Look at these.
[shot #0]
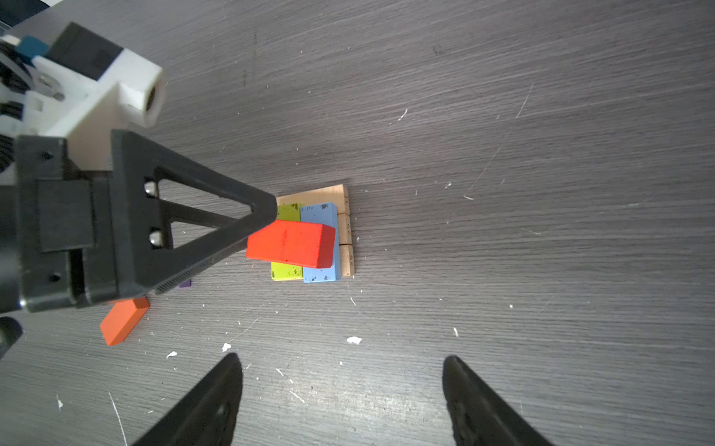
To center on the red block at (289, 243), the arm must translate left.
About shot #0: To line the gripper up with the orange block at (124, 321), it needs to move 0.256 meters to the left.
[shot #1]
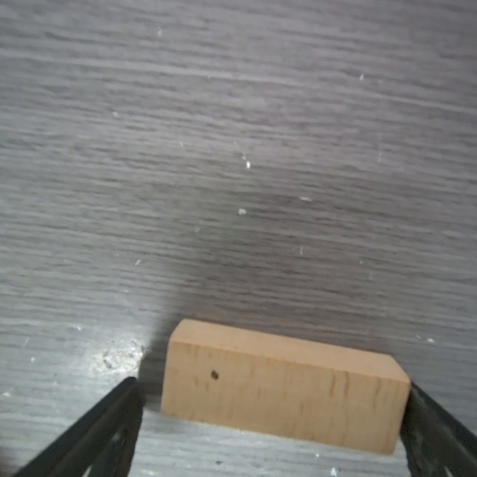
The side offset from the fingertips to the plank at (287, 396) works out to 0.006 meters to the right.
